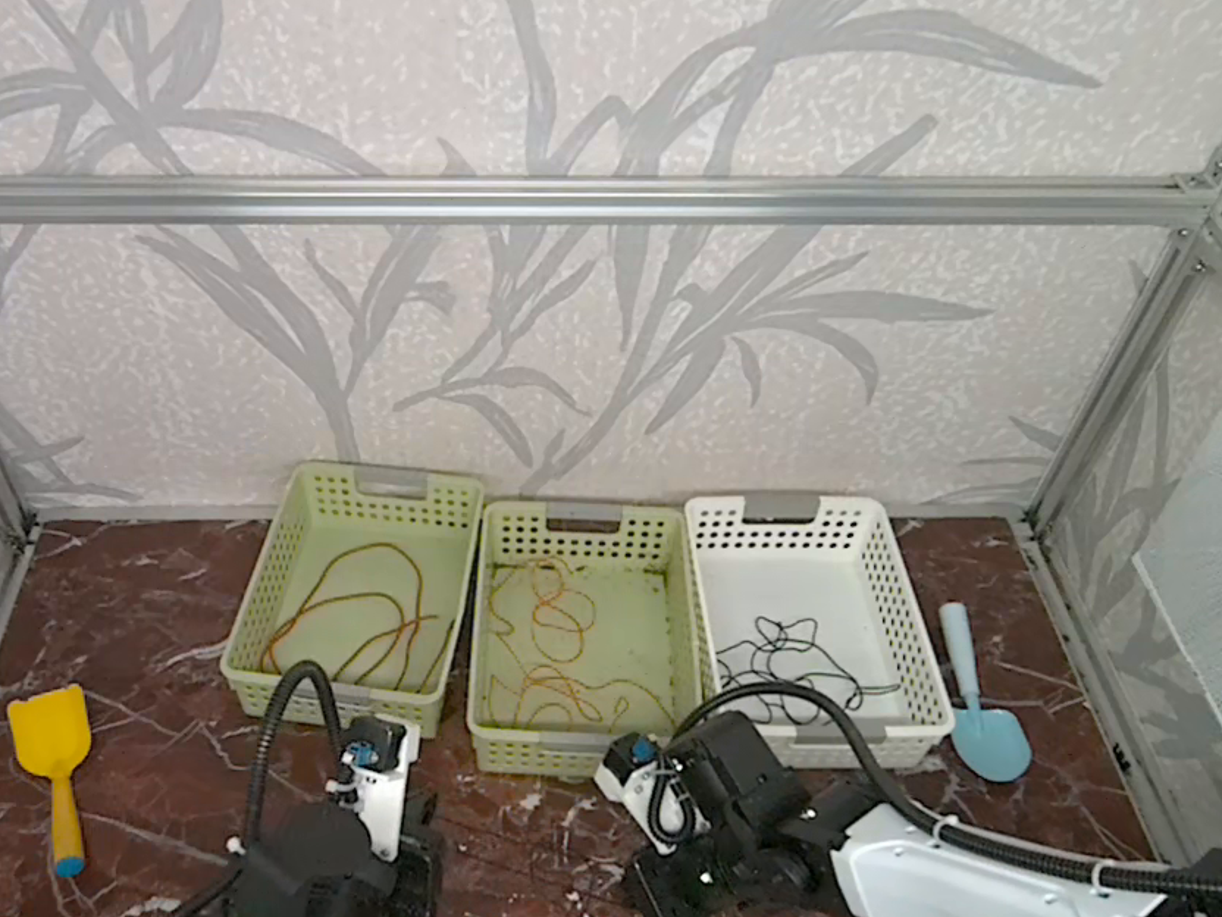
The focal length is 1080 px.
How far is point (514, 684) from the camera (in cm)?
103.7
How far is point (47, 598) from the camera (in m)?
1.167
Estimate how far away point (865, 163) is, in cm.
96.9
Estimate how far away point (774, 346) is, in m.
1.117
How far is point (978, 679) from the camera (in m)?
1.078
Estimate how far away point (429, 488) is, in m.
1.179
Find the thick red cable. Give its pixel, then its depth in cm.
(269, 656), 109.6 cm
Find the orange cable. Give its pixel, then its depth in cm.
(544, 617), 114.1 cm
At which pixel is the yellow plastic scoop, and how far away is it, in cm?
(53, 729), 104.2 cm
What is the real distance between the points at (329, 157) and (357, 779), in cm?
57.4
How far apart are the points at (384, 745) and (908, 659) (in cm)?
59.9
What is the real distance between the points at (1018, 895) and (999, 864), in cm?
2.2
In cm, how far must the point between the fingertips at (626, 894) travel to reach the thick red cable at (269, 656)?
43.2
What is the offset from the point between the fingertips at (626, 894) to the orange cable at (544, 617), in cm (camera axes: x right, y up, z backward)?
-5.5, 22.9, -23.9
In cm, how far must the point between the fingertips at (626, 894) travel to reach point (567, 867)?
7.8
